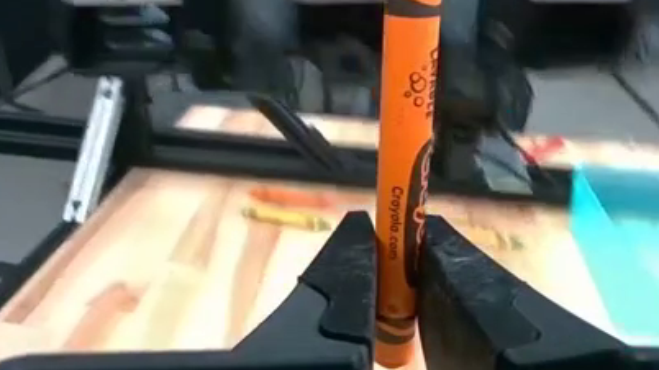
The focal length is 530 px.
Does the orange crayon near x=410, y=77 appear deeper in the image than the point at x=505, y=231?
no
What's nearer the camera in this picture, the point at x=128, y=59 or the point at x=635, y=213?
the point at x=128, y=59
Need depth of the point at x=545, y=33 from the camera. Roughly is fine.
approximately 16 centimetres
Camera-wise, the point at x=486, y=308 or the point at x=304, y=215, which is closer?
the point at x=486, y=308
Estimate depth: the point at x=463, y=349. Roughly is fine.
approximately 7 centimetres
